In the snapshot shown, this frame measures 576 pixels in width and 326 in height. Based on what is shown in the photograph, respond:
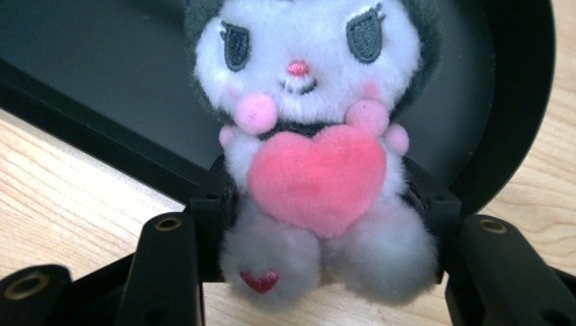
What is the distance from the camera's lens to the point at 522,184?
14.0 cm

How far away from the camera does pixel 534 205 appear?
5.52 inches

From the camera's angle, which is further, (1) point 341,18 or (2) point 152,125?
(2) point 152,125

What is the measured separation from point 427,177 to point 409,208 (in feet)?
0.046

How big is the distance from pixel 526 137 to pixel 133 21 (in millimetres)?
171

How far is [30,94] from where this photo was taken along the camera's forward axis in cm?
13.0

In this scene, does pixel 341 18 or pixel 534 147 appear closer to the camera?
pixel 341 18

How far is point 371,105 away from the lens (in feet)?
0.244

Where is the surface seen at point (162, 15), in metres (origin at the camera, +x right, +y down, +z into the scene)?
(-0.057, -0.068, 0.133)

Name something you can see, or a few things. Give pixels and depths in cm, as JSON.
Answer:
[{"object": "plush toy", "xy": [319, 155], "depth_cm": 7.1}]

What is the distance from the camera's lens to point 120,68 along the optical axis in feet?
0.436

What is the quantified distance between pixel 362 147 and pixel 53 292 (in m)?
0.069

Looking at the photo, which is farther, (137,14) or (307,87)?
(137,14)

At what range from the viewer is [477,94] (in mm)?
136

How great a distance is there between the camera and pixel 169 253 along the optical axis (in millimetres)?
61

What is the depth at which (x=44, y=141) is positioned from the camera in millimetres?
135

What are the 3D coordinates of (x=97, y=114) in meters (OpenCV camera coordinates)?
(-0.086, -0.022, 0.133)

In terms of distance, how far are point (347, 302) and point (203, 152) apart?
0.098m
